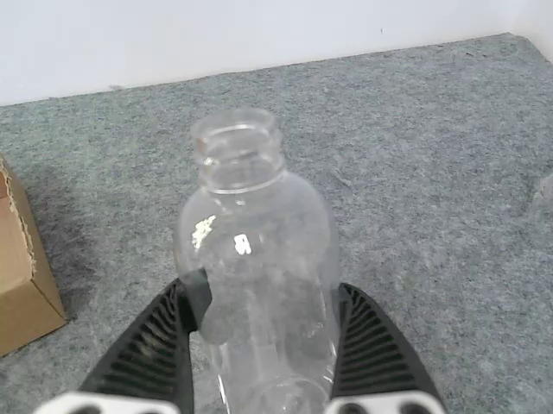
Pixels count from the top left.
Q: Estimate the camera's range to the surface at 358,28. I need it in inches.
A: The range from the camera to the surface at 358,28 is 19.5 inches.
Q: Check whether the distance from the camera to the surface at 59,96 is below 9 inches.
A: no
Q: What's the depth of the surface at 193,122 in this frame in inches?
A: The camera sees the surface at 193,122 at a depth of 16.2 inches.
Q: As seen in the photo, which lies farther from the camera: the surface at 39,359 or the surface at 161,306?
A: Of the surface at 39,359 and the surface at 161,306, the one sitting further away is the surface at 39,359.
